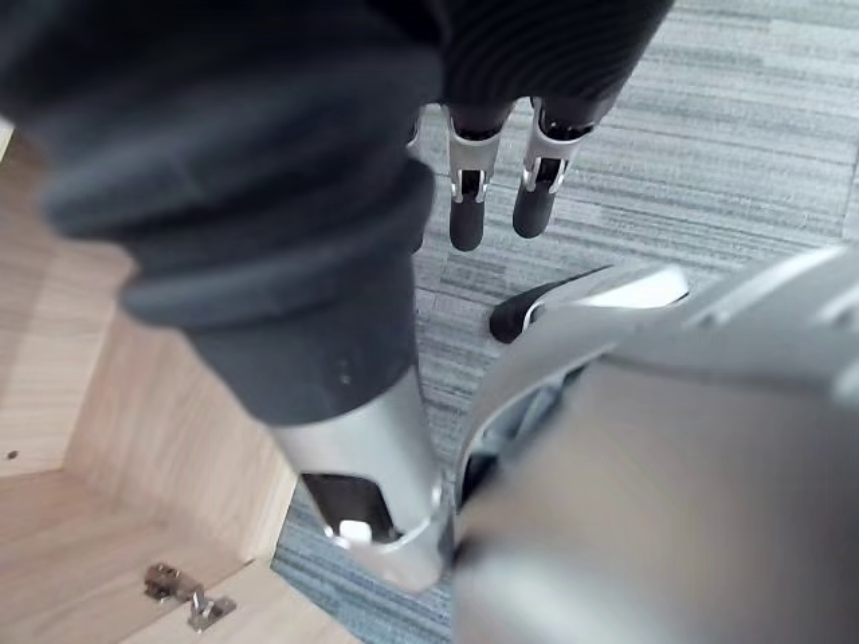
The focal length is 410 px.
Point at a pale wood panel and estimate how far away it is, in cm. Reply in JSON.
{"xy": [79, 443], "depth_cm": 62.4}
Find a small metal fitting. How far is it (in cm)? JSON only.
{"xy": [175, 589], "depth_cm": 45.1}
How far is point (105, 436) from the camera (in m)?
0.616
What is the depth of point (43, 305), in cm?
54.9
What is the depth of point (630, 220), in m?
0.560
